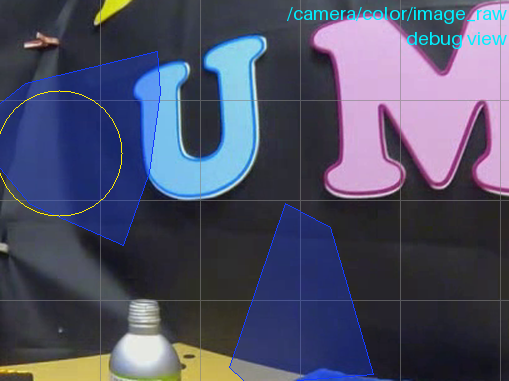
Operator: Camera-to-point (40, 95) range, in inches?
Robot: 47.0 inches
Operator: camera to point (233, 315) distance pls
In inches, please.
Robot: 28.4 inches
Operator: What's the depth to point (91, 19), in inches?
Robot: 46.2 inches
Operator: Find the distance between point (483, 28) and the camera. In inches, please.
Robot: 17.6 inches
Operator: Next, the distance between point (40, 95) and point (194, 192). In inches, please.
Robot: 32.9 inches
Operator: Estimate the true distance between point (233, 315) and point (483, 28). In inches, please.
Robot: 27.3 inches
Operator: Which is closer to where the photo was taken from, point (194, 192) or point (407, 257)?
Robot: Point (407, 257)
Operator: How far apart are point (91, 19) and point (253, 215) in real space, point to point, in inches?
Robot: 40.6 inches
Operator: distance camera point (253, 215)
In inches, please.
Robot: 27.3 inches
